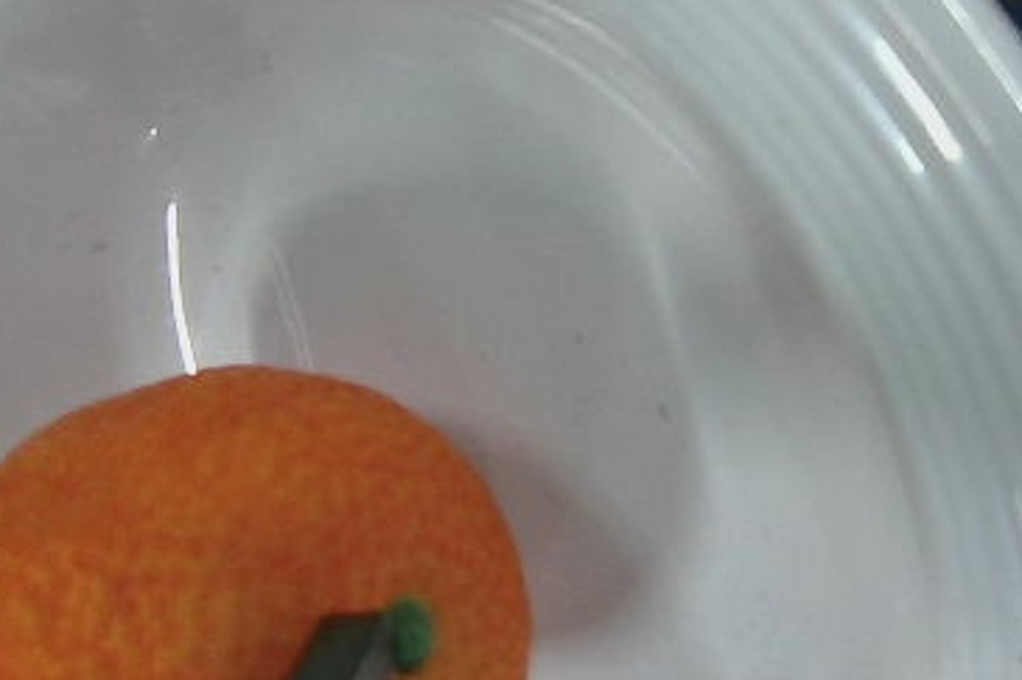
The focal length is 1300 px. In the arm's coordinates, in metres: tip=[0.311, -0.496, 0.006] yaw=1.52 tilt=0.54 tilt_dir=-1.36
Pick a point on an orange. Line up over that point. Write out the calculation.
Orange: at (127, 591)
Going straight down, the gripper lands at: (780, 637)
Error right in the picture: about -0.047 m
Error up in the picture: about 0.023 m
Picture right, in the arm's axes = (cos(yaw), sin(yaw)) = (cos(1.52), sin(1.52)) = (0.051, 0.999)
Picture up, in the arm's axes = (-sin(yaw), cos(yaw)) = (-0.999, 0.051)
Move = error right * picture right + error up * picture up = -0.047 * (0.051, 0.999) + 0.023 * (-0.999, 0.051) = (-0.025, -0.046) m
New position = tip + move = (0.311, -0.496) + (-0.025, -0.046) = (0.286, -0.542) m
Distance to move = sqrt((-0.025)^2 + (-0.046)^2) = 0.052 m
Lined up to begin with (within 0.02 m)? 0.052 >= 0.02, so no
